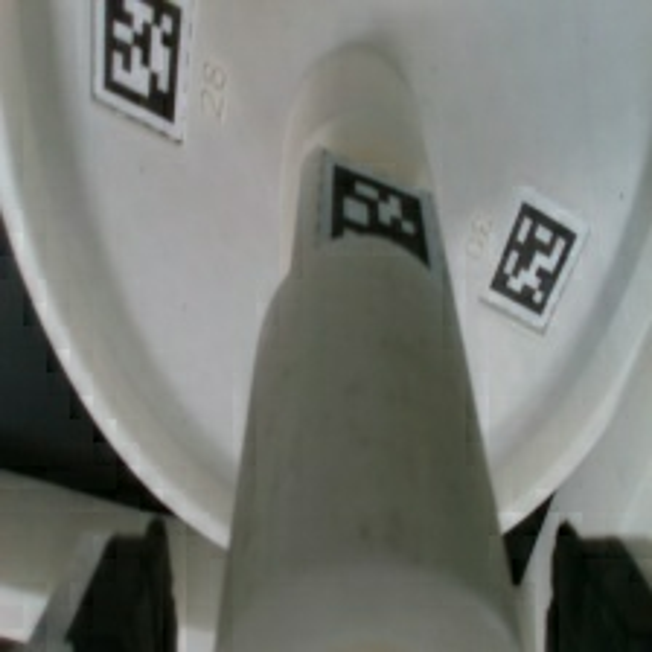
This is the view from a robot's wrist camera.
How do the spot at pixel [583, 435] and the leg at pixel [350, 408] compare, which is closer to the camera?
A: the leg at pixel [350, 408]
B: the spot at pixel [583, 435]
A
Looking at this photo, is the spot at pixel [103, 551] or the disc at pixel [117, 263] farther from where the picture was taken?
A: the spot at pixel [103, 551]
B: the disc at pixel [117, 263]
B
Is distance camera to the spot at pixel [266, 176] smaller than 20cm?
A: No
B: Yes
B
